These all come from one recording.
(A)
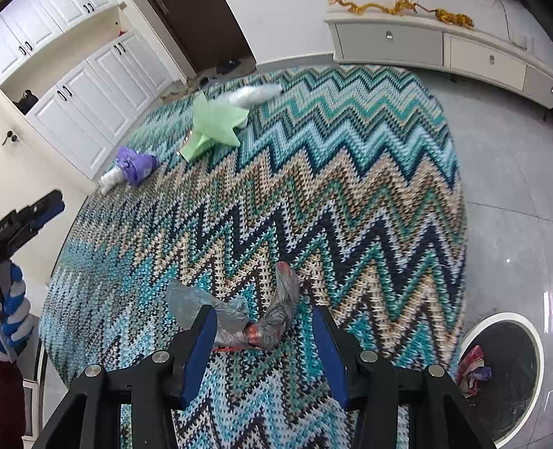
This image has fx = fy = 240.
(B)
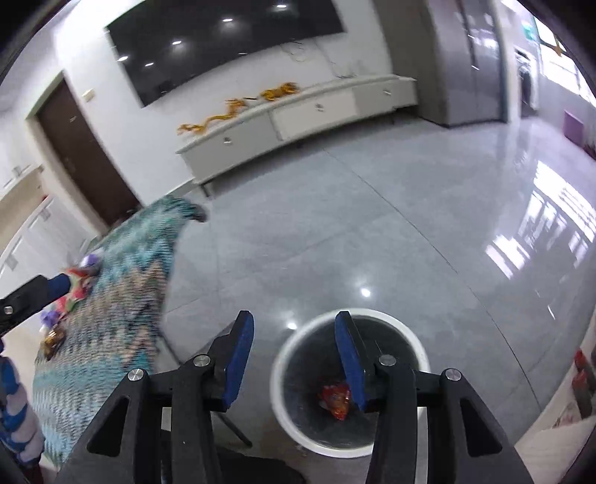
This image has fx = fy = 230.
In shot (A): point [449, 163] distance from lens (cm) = 17.8
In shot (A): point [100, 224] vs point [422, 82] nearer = point [422, 82]
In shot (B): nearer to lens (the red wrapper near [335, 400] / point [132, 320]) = point [132, 320]
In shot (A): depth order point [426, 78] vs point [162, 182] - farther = point [426, 78]
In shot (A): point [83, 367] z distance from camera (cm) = 17.9
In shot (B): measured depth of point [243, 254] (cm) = 97.6
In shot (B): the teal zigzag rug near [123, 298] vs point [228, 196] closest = teal zigzag rug near [123, 298]
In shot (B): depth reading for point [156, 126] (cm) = 125.4
